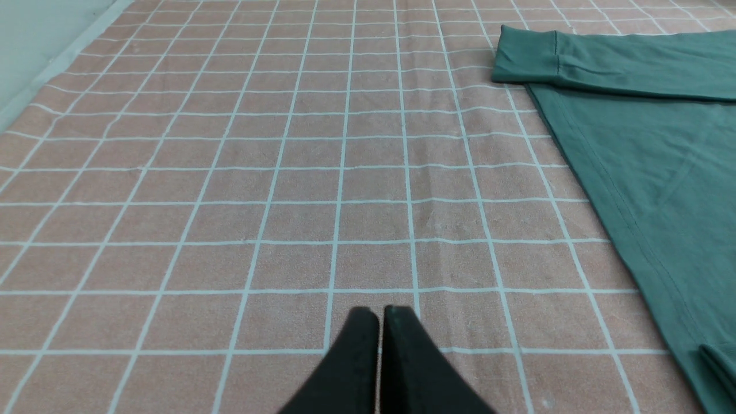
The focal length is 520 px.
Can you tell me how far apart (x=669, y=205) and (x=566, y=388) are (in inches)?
6.51

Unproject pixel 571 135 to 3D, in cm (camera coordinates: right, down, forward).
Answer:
(15.4, -6.0, 40.1)

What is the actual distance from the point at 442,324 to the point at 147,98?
0.342 m

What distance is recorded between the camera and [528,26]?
570 mm

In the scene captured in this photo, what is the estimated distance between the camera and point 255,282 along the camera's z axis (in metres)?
0.297

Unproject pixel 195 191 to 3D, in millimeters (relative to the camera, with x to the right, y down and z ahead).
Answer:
(-122, -16, 361)

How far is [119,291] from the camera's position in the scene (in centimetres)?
29.3

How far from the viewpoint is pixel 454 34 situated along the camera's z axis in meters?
0.557

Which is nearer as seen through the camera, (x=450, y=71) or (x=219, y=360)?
(x=219, y=360)

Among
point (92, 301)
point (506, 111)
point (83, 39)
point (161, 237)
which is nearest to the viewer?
point (92, 301)

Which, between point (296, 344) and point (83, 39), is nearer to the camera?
point (296, 344)

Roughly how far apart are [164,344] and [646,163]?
0.337 metres

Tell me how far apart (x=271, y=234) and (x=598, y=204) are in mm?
212

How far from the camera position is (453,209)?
34.1 centimetres

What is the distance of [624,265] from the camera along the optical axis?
301 millimetres

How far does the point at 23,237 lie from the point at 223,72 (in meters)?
0.239

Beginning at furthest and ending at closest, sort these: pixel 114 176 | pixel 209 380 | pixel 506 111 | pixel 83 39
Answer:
pixel 83 39
pixel 506 111
pixel 114 176
pixel 209 380

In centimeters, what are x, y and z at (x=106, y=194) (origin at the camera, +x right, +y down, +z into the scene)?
(-18.2, -1.3, 35.9)

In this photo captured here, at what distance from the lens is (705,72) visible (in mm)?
470

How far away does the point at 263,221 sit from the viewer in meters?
0.336

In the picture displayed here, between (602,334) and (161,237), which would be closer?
(602,334)

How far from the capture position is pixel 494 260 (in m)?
0.305

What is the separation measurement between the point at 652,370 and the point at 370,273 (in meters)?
0.150
